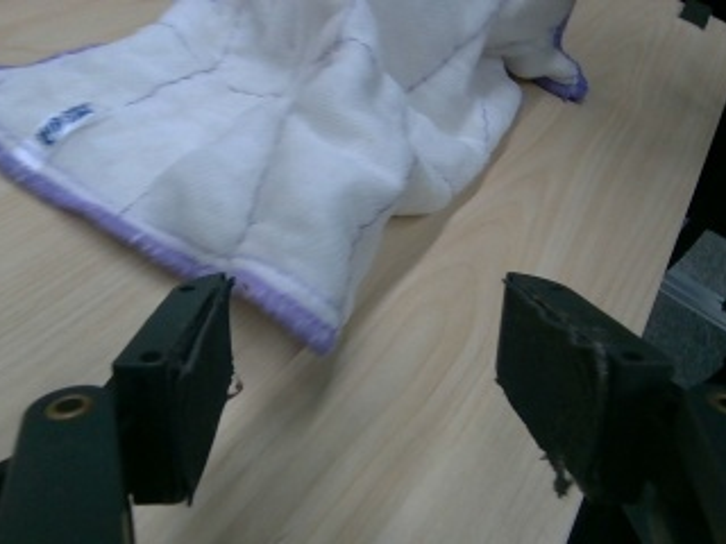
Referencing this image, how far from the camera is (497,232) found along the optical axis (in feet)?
0.655

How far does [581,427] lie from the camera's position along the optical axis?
0.075 metres

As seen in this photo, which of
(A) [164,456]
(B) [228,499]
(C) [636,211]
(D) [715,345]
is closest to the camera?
(A) [164,456]

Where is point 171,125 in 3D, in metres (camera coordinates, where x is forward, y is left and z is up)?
(0.182, 0.073, 0.056)

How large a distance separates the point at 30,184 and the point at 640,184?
265mm

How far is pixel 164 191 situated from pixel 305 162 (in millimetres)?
47

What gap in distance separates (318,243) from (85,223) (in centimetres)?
7.4

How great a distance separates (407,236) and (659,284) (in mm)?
109

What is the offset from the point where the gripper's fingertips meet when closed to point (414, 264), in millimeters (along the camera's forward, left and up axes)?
(63, -16, 9)

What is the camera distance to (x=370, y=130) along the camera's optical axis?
15.8cm

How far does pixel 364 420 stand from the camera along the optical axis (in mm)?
135

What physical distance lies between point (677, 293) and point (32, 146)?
1.195m

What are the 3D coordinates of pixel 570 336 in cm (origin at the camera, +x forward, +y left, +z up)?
(7.9, -3.2, -1.0)

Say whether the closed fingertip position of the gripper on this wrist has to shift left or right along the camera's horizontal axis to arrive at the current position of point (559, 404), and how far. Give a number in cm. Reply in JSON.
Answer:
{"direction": "right", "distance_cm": 3.0}

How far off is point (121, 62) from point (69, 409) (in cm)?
18.5

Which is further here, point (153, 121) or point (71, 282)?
point (153, 121)

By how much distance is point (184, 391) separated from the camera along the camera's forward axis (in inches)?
2.48

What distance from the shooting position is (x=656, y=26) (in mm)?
397

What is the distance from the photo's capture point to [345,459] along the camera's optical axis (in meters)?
0.127

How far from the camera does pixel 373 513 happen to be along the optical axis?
0.121 metres

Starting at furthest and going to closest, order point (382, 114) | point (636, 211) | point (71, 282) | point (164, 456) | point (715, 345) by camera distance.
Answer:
point (715, 345) > point (636, 211) > point (382, 114) > point (71, 282) > point (164, 456)

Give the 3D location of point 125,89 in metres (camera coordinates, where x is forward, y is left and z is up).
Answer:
(0.187, 0.094, 0.073)

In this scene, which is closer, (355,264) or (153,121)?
(355,264)

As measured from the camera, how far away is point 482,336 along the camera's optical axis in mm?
165

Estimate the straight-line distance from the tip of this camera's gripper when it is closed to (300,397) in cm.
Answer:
3.9

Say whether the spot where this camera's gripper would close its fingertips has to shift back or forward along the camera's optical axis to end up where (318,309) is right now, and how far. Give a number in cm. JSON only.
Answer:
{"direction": "forward", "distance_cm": 2.3}

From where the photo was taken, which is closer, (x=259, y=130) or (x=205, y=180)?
(x=205, y=180)
